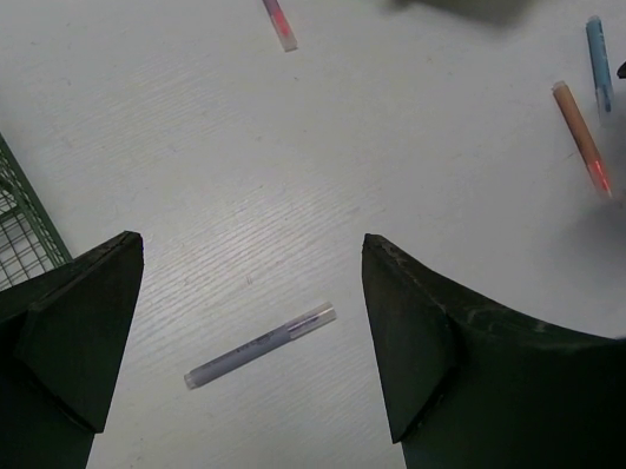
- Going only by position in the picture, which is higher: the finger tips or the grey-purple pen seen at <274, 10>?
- In the picture, the grey-purple pen seen at <274, 10> appears higher than the finger tips.
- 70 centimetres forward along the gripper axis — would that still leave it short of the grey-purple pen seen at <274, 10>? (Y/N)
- N
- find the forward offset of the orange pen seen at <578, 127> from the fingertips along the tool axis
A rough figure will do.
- That'd be 22 centimetres.
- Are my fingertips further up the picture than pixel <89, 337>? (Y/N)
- Y.
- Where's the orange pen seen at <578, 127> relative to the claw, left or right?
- Right, no doubt.
